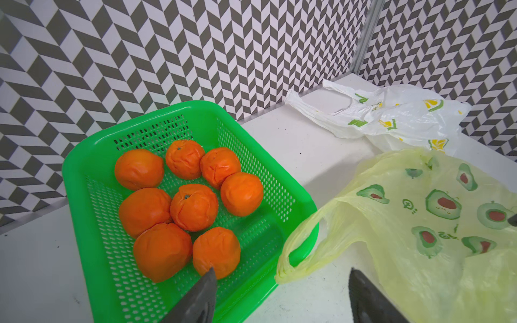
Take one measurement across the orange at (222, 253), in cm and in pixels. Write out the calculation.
Real size ~ 6.6 cm
Edge pixels: (192, 253), (240, 253)
Size in pixels = 240 - 192 = 48 px
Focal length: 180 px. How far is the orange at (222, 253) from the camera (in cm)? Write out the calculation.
Depth = focal length * real size / size in pixels = 180 * 6.6 / 48 = 24.8 cm
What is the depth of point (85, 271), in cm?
18.8
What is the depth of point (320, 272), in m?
0.30
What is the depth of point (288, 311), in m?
0.27
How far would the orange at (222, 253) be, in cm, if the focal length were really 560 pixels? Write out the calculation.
Depth = focal length * real size / size in pixels = 560 * 6.6 / 48 = 77.0 cm
